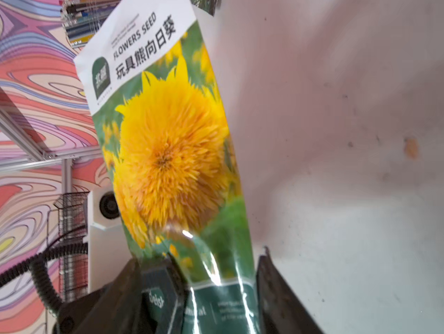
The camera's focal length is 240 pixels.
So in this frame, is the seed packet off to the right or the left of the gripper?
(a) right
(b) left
b
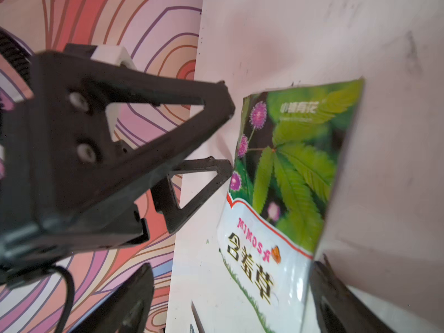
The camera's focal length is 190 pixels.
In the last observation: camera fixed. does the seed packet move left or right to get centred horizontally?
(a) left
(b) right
a
